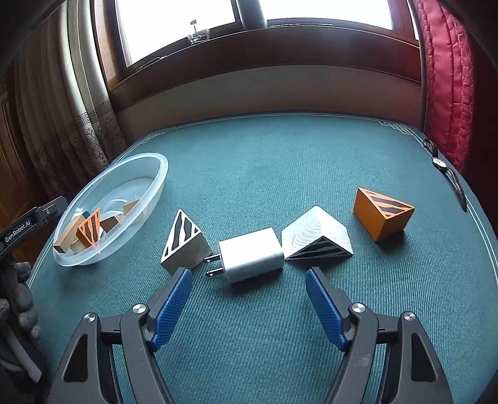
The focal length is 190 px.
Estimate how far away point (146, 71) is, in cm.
40.4
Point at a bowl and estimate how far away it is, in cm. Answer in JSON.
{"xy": [137, 168], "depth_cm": 28.3}
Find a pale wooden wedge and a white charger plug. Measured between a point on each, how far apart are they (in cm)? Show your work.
Pale wooden wedge: pixel (317, 239), depth ~ 12.2 cm
White charger plug: pixel (252, 259), depth ~ 12.5 cm
Gap in the image plane ~ 4.6 cm
Depth gap = 12.5 - 12.2 = 0.3 cm
Total distance = sqrt(gap in the image plane**2 + depth gap**2) = sqrt(4.6**2 + 0.3**2) = 4.6 cm
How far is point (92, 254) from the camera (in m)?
0.138
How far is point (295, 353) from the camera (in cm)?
9.5
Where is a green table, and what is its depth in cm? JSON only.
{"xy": [280, 162], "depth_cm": 24.1}
